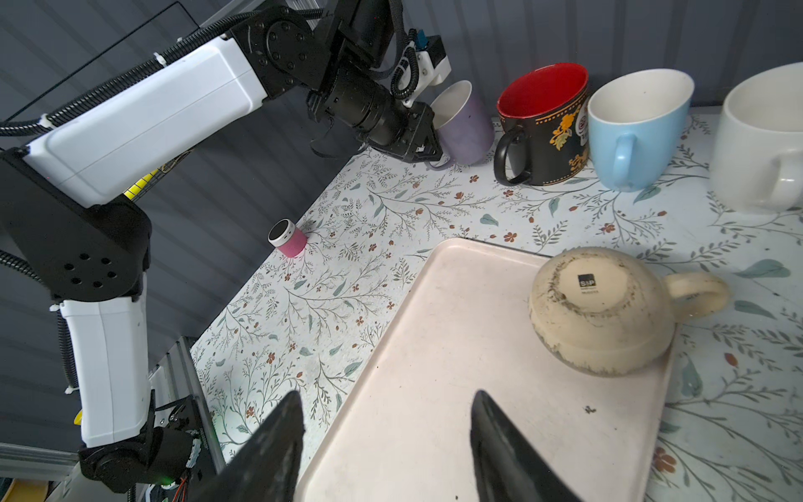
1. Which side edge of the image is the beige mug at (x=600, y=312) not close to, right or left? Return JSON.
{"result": "left"}
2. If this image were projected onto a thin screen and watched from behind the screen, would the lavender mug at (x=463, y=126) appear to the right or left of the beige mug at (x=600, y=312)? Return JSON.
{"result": "right"}
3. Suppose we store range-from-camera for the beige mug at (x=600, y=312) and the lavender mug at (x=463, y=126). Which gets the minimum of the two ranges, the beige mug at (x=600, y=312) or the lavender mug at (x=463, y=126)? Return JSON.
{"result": "the beige mug"}
